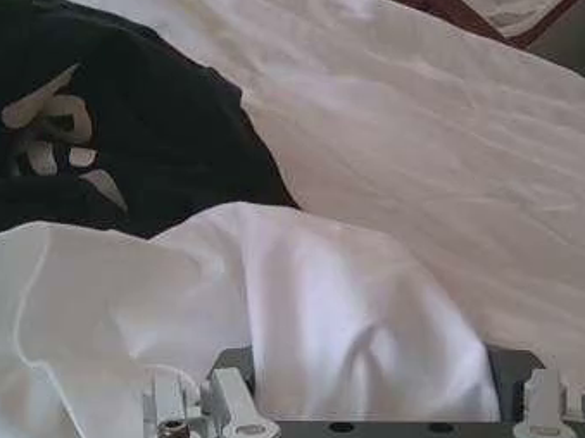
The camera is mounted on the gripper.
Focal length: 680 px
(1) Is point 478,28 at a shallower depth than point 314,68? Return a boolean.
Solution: False
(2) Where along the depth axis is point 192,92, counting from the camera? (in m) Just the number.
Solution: 0.396
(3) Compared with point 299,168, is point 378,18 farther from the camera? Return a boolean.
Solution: True
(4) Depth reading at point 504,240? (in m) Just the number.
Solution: 0.617
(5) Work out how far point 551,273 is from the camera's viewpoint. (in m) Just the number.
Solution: 0.621
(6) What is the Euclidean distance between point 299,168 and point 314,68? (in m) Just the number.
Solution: 0.222
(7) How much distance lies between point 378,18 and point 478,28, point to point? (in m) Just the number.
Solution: 0.892
